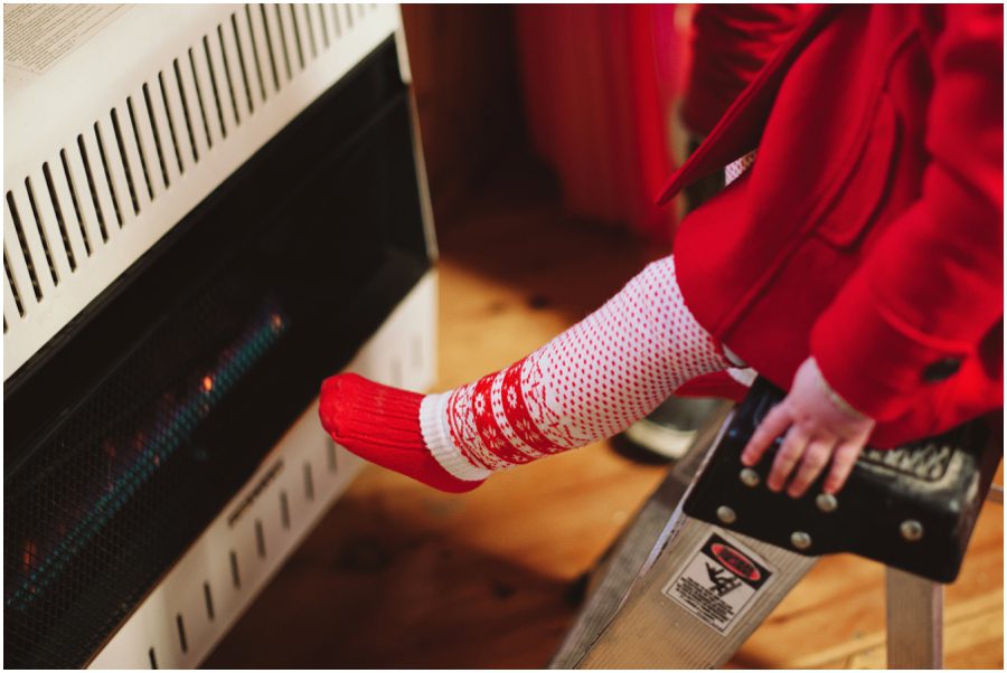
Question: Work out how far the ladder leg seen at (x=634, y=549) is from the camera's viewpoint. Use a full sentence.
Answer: In this image, the depth of the ladder leg seen at (x=634, y=549) is roughly 1302 millimeters.

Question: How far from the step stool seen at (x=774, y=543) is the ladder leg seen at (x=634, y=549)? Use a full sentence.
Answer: The actual distance between the ladder leg seen at (x=634, y=549) and the step stool seen at (x=774, y=543) is close to 252 millimeters.

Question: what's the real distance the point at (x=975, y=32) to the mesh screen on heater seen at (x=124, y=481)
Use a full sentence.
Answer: A string stretched from the point at (x=975, y=32) to the mesh screen on heater seen at (x=124, y=481) would measure 672 millimeters.

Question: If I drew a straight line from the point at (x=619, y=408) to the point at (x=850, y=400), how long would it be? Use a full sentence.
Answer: The distance from the point at (x=619, y=408) to the point at (x=850, y=400) is 168 millimeters.

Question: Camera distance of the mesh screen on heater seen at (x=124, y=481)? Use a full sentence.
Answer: The estimated depth of the mesh screen on heater seen at (x=124, y=481) from the camera is 1284 millimeters.

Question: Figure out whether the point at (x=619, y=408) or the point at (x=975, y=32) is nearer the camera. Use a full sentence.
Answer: Of the point at (x=975, y=32) and the point at (x=619, y=408), nearest the camera position is the point at (x=975, y=32).

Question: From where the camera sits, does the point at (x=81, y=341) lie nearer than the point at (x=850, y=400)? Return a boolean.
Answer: False

